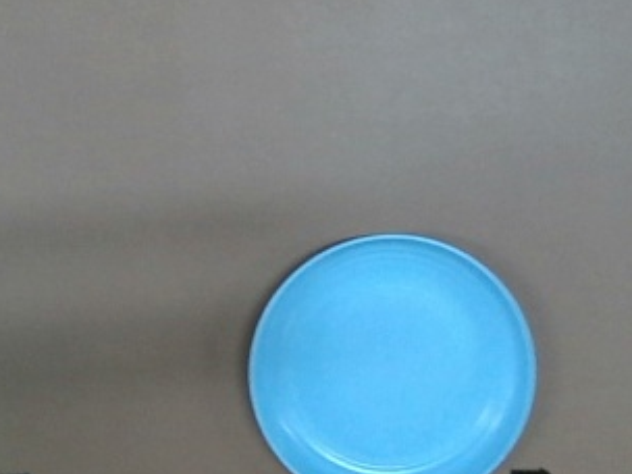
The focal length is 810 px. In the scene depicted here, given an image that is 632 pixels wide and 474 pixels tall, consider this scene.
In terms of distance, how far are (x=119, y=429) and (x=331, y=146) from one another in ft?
0.84

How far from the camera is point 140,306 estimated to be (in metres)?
0.58

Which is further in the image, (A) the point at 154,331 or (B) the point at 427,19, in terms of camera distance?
(A) the point at 154,331

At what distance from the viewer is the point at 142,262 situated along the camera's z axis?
0.58 metres

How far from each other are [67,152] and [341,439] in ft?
0.92

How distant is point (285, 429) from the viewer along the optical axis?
574mm

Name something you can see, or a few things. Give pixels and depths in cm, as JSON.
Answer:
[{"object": "blue plate", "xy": [391, 371], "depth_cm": 57.5}]

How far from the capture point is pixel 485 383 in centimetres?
57.1

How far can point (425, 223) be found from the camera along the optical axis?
0.57m

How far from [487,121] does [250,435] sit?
28.1 centimetres

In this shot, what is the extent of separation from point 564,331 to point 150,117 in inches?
12.99

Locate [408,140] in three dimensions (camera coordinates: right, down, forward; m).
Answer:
(0.065, -0.068, 0.560)

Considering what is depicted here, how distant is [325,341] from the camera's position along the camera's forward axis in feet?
1.88

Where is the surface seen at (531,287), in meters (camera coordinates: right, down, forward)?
(0.153, 0.036, 0.572)

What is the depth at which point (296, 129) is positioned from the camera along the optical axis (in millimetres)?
560

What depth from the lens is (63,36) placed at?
1.821ft
